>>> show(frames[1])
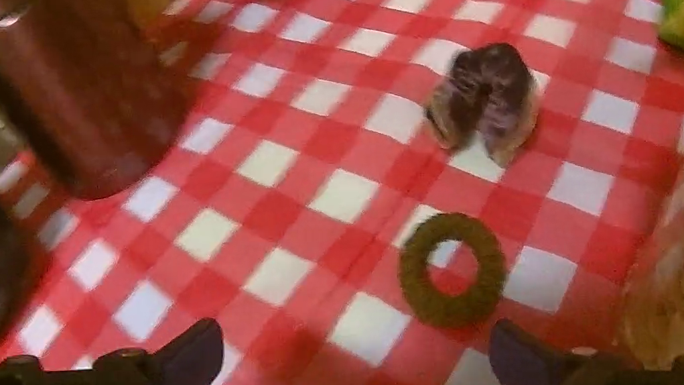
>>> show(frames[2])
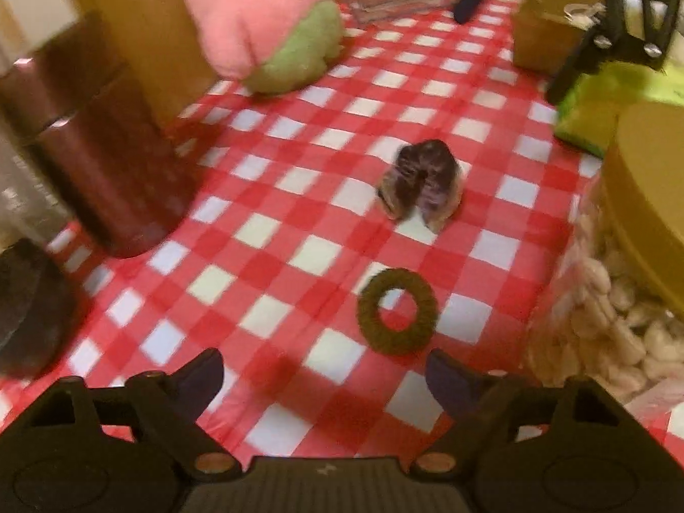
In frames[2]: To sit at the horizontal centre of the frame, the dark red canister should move right.
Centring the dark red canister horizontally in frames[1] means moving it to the right.
